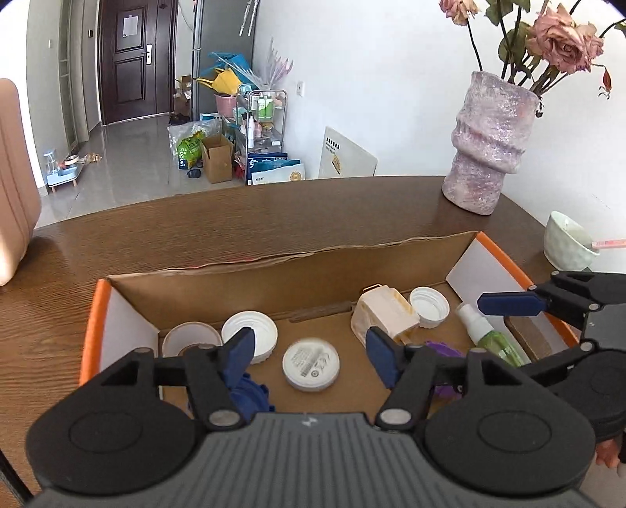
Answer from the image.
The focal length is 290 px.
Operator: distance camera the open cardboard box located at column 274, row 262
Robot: Looks like 0.194 metres.
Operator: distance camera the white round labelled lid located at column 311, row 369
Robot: Looks like 0.194 metres.
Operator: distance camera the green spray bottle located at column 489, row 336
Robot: Looks like 0.208 metres.
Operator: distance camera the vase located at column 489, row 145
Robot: Looks like 0.363 metres.
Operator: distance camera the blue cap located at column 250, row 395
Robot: Looks like 0.164 metres.
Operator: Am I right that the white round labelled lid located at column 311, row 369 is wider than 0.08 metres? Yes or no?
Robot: no
